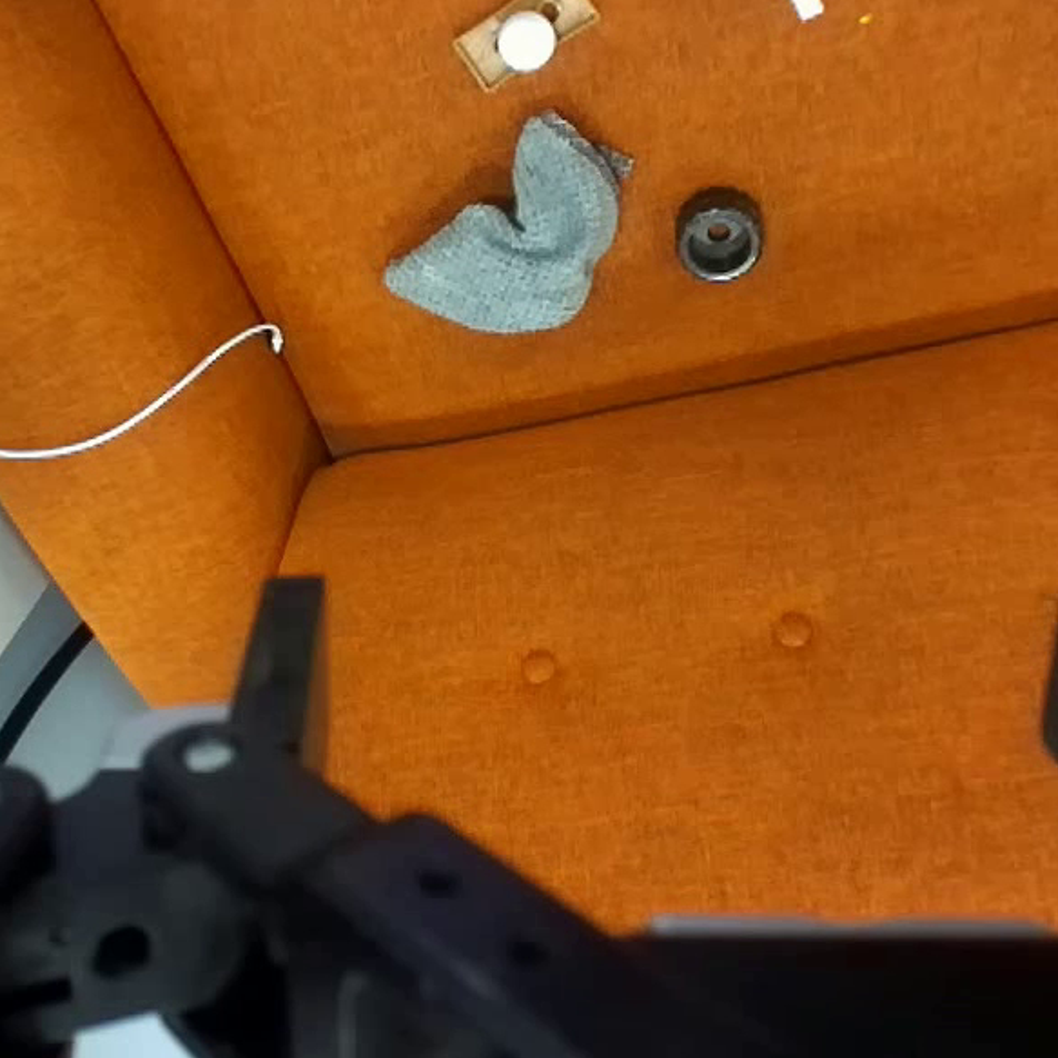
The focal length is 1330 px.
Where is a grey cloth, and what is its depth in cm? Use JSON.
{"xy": [499, 274], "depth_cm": 93.0}
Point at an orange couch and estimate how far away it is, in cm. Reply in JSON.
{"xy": [694, 529], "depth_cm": 92.8}
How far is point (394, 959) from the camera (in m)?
0.09
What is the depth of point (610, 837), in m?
0.84
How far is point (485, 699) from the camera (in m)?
0.93
